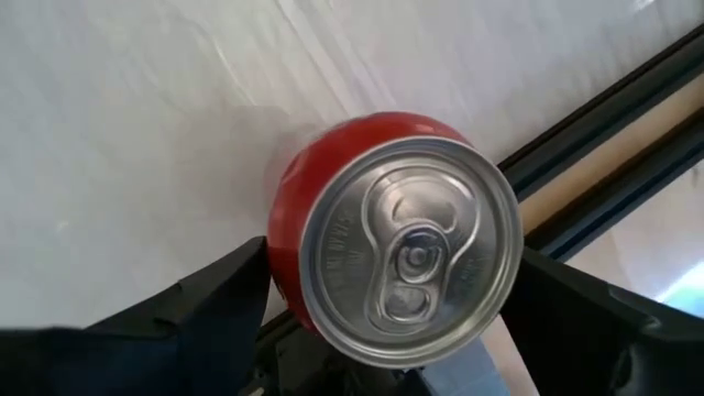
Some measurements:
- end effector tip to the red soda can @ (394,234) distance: 3.4 cm
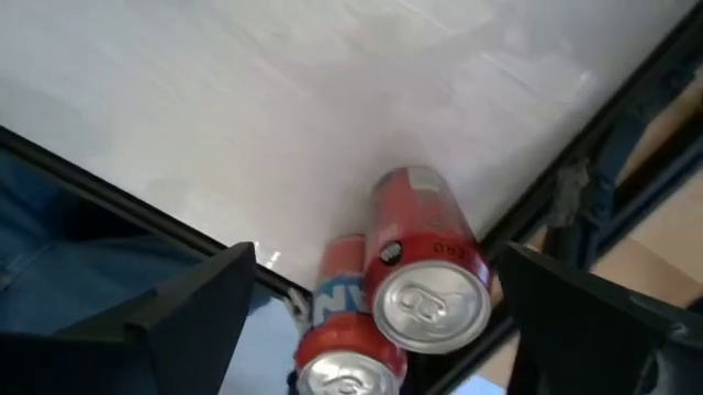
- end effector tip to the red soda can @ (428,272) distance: 6.1 cm
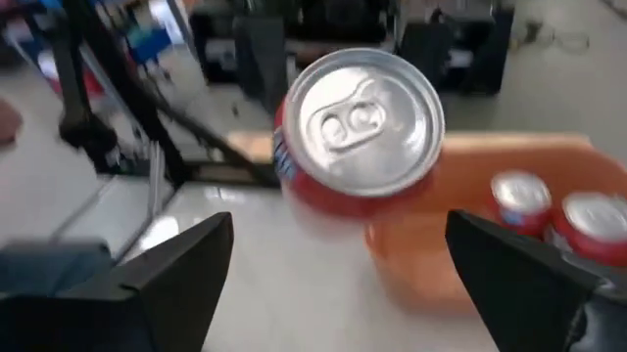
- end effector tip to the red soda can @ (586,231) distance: 31.2 cm
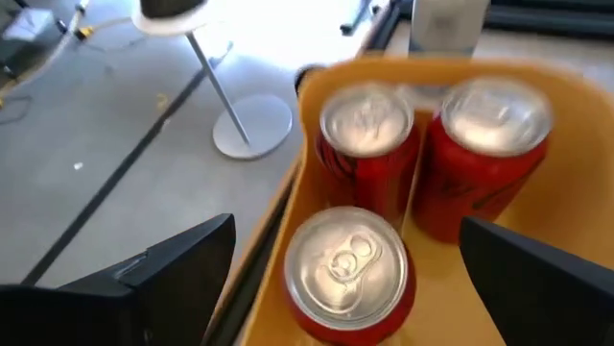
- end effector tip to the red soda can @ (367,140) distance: 8.2 cm
